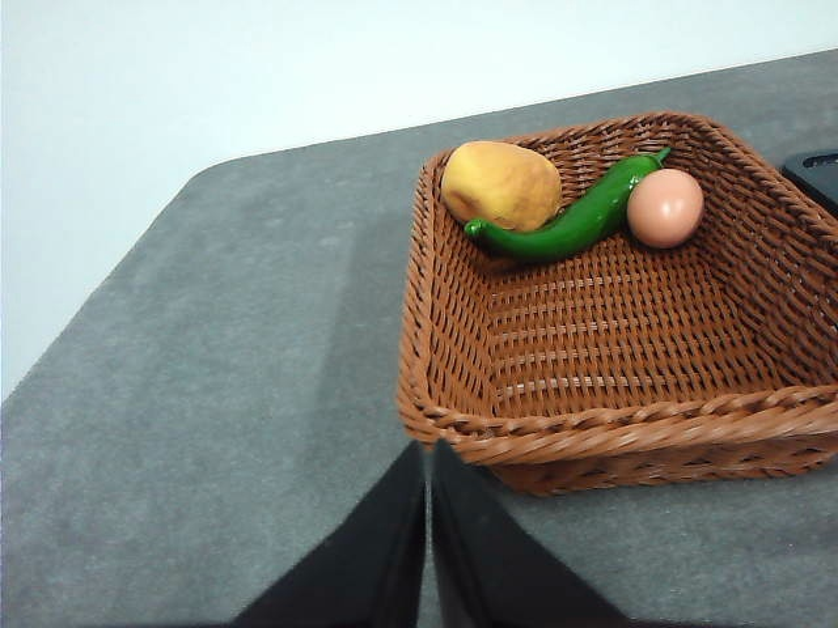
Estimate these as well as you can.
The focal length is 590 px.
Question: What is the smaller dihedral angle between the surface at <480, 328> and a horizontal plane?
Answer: 64 degrees

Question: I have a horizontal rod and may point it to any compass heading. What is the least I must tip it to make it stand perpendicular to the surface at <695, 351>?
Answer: 89 degrees

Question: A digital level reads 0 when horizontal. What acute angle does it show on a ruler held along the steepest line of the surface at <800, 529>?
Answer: 0 degrees

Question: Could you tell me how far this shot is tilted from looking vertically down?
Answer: 57 degrees

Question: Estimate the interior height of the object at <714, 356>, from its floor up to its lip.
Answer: 5.4 cm

